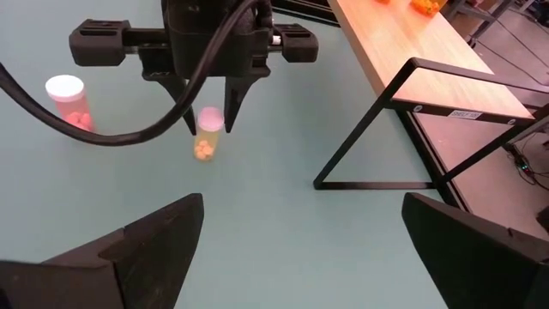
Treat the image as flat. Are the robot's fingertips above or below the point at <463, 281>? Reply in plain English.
The robot's fingertips appear above the point at <463, 281> in the image.
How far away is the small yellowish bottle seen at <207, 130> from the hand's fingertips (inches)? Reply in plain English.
The distance from the fingertips to the small yellowish bottle seen at <207, 130> is 7.1 in.
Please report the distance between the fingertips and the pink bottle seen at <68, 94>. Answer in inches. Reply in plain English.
The gap between the jaw tips and the pink bottle seen at <68, 94> is about 8.9 in.
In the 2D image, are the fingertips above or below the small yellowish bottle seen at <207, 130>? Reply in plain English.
In the 2D image, the fingertips are below the small yellowish bottle seen at <207, 130>.
